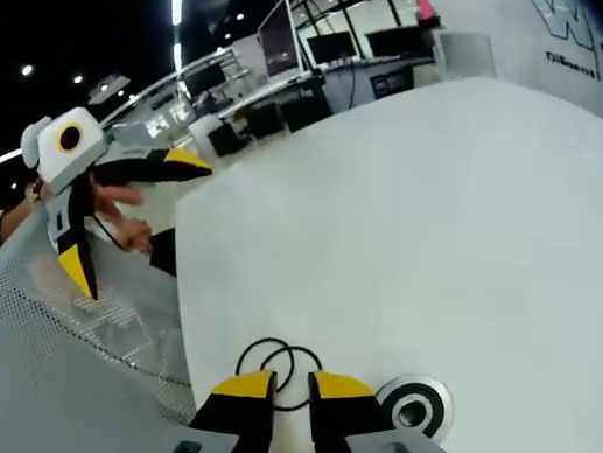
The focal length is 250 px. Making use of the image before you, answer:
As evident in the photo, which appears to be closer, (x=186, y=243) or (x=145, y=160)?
(x=145, y=160)

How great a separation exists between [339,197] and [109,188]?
0.251 meters

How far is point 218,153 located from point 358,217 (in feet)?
12.237

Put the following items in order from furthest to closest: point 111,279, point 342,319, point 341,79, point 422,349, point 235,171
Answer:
point 341,79
point 235,171
point 111,279
point 342,319
point 422,349

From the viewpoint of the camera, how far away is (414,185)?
0.780ft

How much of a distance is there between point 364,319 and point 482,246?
0.359ft

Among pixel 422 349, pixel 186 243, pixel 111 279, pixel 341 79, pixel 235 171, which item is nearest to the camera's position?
pixel 422 349

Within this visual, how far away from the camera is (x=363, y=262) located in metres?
0.184

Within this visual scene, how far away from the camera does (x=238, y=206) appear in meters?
0.328

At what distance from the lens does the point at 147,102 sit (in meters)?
4.038

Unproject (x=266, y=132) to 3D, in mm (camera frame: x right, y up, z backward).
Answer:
(-493, 1368, -3364)

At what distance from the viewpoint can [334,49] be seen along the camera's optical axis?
2.037 meters

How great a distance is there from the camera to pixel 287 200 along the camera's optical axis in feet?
0.969

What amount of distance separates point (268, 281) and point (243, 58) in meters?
5.413

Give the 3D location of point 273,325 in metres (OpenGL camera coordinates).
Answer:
(-0.020, -0.070, -0.165)

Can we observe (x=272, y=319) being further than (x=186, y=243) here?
No

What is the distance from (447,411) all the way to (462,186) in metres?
0.212

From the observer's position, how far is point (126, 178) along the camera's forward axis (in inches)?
7.76

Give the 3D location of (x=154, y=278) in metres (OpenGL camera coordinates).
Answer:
(-0.171, -0.057, -0.245)

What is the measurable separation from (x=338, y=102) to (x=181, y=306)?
7.378ft

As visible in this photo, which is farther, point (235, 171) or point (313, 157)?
point (235, 171)

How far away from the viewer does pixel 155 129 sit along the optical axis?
4.368 metres

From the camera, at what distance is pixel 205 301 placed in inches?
8.10
